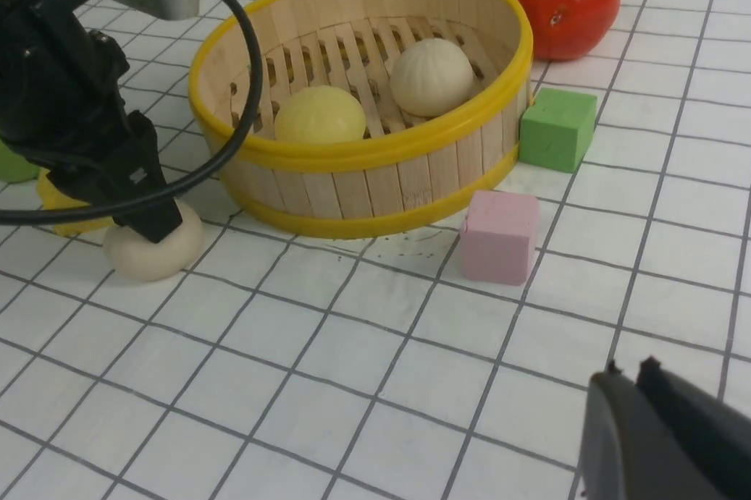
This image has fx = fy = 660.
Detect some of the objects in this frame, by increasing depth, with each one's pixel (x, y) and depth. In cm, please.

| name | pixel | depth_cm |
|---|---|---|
| pink block | [497, 242] | 33.3 |
| yellow object | [321, 114] | 38.7 |
| green block | [556, 132] | 38.8 |
| white egg | [432, 77] | 39.7 |

